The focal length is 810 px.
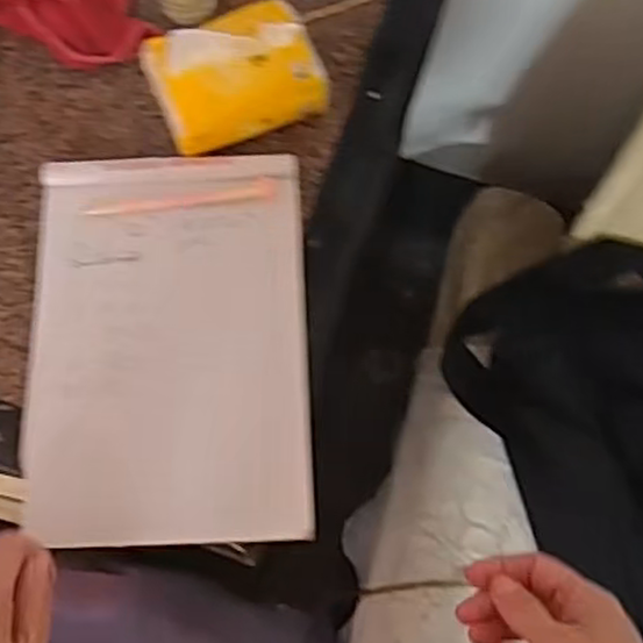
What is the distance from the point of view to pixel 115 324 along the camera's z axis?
0.566 m

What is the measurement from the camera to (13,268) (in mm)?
589

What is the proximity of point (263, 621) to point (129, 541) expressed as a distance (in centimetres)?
41.4

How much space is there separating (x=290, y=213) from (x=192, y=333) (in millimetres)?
112

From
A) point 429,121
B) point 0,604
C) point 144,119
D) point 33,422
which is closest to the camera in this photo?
point 0,604

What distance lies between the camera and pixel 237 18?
0.611 metres

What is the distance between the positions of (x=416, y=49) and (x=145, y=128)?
235mm

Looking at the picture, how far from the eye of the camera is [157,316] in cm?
57.0

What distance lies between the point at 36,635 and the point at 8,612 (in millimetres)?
20

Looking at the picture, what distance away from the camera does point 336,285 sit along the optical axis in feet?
1.924

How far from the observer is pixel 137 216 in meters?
0.581

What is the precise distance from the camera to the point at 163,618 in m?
0.838

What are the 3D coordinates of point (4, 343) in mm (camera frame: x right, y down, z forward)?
(-227, 15, 570)

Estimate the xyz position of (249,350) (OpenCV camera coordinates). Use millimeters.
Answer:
(-51, 19, 566)

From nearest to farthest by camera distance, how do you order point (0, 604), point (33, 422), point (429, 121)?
point (0, 604), point (33, 422), point (429, 121)

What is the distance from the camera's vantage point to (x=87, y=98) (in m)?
0.628

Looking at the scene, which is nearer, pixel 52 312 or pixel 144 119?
pixel 52 312

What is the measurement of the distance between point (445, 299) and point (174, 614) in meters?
0.467

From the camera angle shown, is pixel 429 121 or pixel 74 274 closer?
pixel 74 274

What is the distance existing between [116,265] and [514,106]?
606 mm

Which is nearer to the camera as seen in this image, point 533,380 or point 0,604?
point 0,604

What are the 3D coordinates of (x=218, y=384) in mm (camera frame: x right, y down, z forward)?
(-72, 43, 563)

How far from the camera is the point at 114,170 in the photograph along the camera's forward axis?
1.909ft
